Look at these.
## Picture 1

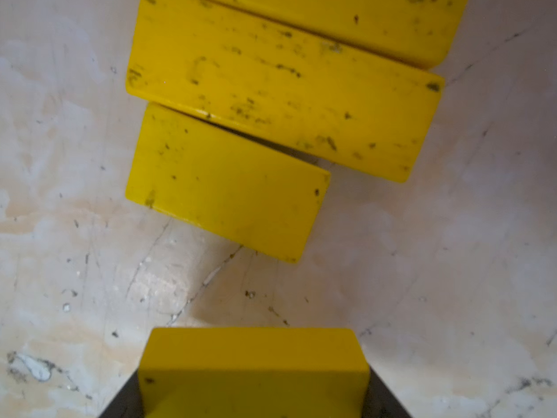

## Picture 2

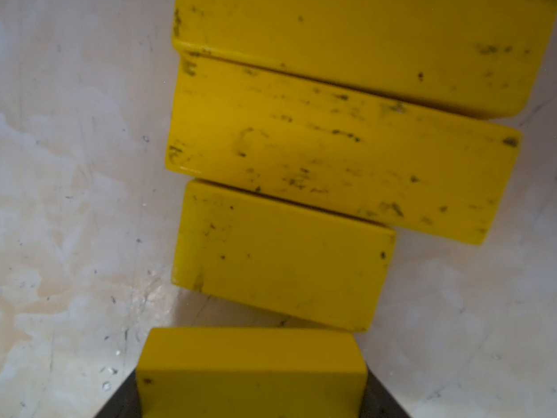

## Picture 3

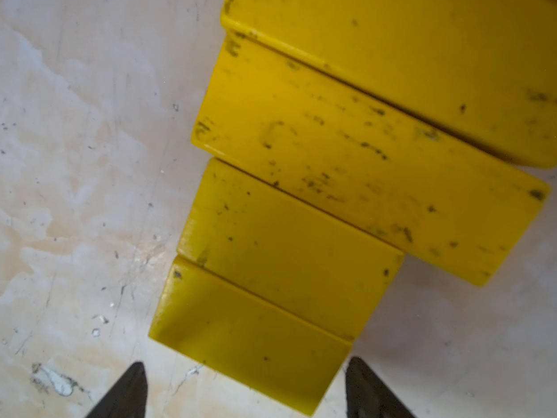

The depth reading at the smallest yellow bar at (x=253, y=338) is 0.094 m.
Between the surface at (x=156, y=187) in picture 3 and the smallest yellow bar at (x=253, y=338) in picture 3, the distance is 0.057 m.
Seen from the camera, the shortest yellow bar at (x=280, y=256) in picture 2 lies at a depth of 0.087 m.
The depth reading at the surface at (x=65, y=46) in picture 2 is 0.088 m.
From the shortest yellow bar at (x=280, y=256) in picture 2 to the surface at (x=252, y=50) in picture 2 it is 0.053 m.
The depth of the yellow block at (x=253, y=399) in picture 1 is 0.079 m.
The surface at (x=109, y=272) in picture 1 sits 0.112 m from the camera.
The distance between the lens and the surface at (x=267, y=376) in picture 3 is 0.097 m.
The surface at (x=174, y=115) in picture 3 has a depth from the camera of 0.095 m.
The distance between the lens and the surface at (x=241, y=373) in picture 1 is 0.077 m.
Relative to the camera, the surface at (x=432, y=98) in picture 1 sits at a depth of 0.093 m.
